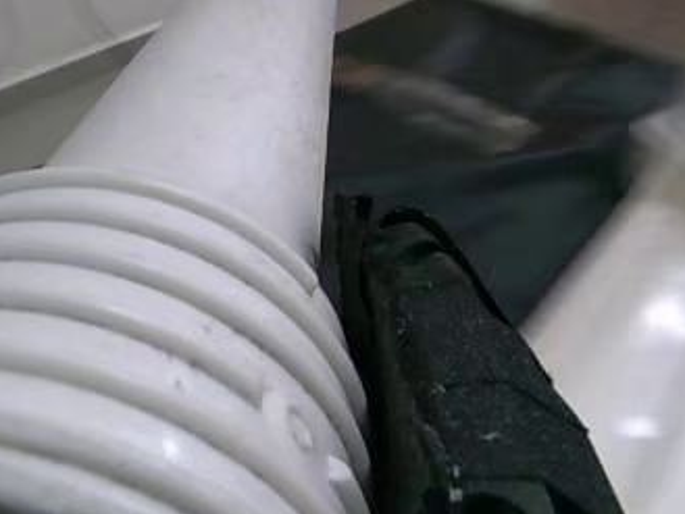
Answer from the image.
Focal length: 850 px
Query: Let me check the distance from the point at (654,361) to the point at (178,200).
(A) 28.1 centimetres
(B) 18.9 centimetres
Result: A
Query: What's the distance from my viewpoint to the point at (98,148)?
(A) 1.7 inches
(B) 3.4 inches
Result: B
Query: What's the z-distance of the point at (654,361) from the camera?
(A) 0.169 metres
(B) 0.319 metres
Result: B
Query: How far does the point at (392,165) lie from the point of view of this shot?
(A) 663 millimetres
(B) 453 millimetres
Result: B
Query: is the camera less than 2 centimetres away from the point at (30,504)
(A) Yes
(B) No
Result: B
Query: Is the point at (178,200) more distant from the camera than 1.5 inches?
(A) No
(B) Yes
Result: B
